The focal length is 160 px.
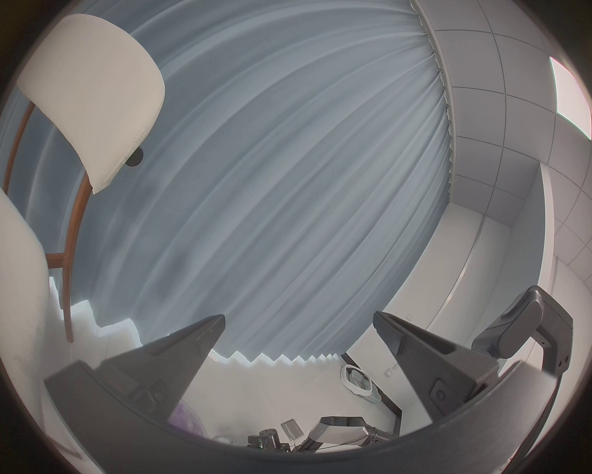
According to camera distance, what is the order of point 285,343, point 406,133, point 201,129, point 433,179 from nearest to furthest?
point 201,129, point 406,133, point 285,343, point 433,179

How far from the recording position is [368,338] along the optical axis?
166.3 centimetres

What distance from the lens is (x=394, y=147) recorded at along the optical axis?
2.215 ft

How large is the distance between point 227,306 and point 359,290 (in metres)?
0.88

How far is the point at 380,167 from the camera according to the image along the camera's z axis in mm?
675

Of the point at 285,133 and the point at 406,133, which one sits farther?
the point at 406,133

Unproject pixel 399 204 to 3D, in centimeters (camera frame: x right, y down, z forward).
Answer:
(65.5, -21.2, 89.7)

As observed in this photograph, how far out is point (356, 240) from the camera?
31.32 inches

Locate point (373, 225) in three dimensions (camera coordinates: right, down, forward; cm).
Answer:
(41.8, -6.8, 81.8)

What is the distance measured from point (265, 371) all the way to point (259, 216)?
96.6 cm

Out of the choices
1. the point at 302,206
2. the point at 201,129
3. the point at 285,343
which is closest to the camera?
the point at 201,129

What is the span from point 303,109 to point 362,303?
1.31 metres

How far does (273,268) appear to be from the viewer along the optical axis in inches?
25.55

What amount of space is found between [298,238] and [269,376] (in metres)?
0.91

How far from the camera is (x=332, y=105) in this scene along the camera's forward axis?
1.478 feet

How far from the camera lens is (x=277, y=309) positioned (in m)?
0.69

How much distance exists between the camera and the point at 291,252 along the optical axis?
2.115 feet

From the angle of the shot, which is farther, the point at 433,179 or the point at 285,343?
the point at 433,179

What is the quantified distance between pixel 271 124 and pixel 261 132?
0.131ft

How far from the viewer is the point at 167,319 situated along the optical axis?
1.537 ft

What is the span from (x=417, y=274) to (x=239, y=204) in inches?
84.75

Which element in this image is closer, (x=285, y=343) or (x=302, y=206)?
(x=302, y=206)

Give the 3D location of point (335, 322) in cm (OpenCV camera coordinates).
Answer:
(28.5, 62.1, 108.1)
